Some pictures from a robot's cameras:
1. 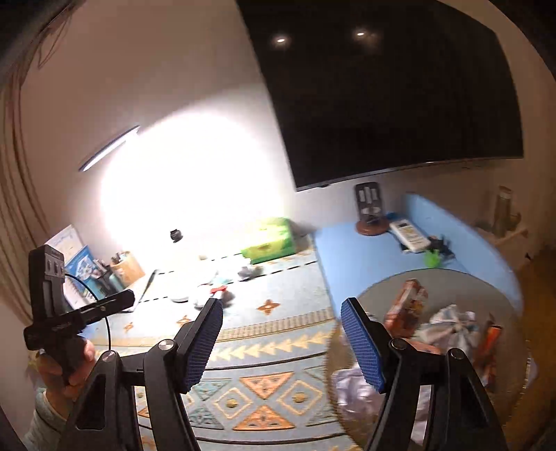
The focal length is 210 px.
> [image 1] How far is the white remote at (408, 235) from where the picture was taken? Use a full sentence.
In camera coordinates, the white remote at (408, 235) has a depth of 43.3 cm.
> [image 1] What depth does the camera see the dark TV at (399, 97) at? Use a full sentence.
The camera is separated from the dark TV at (399, 97) by 32.6 cm.
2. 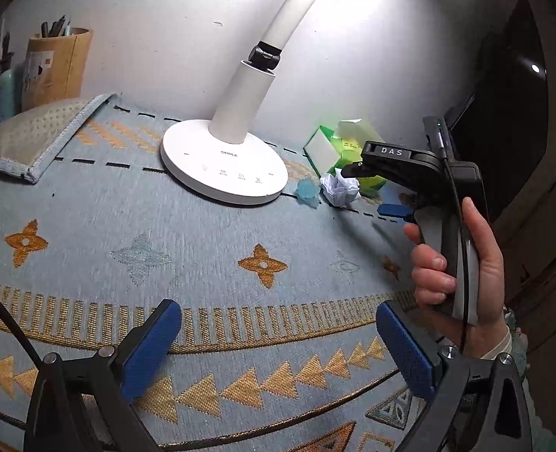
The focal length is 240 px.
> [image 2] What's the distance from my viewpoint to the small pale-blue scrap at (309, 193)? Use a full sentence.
The range from the camera to the small pale-blue scrap at (309, 193) is 28.5 cm.
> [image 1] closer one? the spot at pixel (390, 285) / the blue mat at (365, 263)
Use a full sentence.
Between the blue mat at (365, 263) and the spot at pixel (390, 285), the nearer to the camera turns out to be the spot at pixel (390, 285).
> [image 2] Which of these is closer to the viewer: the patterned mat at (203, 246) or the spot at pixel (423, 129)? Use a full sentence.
From the camera's viewpoint, the closer of the patterned mat at (203, 246) and the spot at pixel (423, 129) is the patterned mat at (203, 246).
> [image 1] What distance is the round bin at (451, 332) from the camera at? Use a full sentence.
The range from the camera to the round bin at (451, 332) is 17.2 cm.
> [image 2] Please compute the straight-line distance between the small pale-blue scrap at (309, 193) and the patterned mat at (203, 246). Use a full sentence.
The distance from the small pale-blue scrap at (309, 193) to the patterned mat at (203, 246) is 15.5 cm.
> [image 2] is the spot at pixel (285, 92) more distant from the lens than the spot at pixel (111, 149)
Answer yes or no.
Yes.
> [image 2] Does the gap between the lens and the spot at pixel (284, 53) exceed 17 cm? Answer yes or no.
Yes.
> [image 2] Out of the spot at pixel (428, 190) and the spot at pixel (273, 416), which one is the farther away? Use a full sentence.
Ranking the spot at pixel (428, 190) and the spot at pixel (273, 416) by depth, the farther comes out as the spot at pixel (428, 190).
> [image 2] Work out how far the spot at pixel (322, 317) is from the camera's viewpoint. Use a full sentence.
In camera coordinates, the spot at pixel (322, 317) has a depth of 18.4 cm.
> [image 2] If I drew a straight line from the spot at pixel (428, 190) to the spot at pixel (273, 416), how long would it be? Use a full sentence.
The vector from the spot at pixel (428, 190) to the spot at pixel (273, 416) has a length of 22.7 cm.
